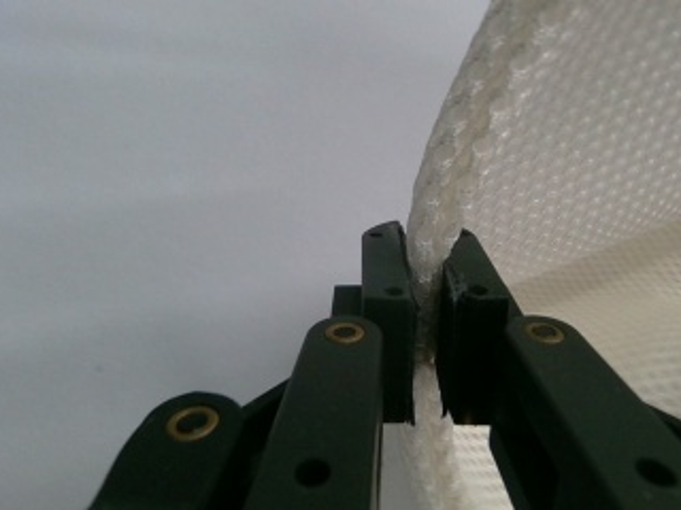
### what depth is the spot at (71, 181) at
about 14.5 cm

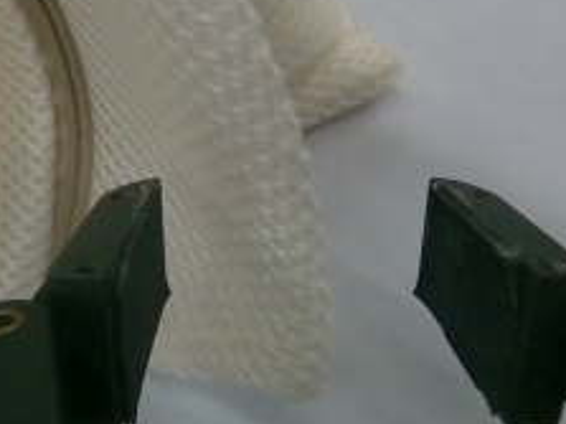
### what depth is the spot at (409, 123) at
about 16.2 cm

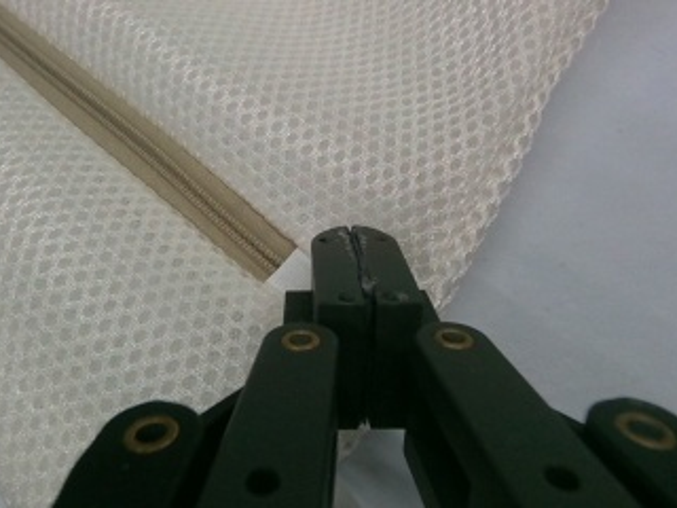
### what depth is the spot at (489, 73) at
about 11.7 cm

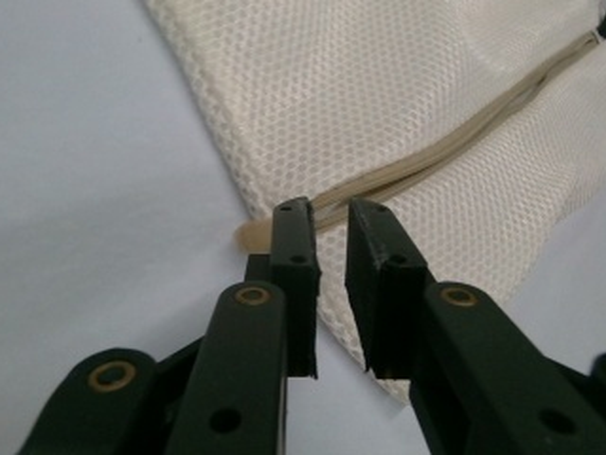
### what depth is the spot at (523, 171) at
about 23.4 cm

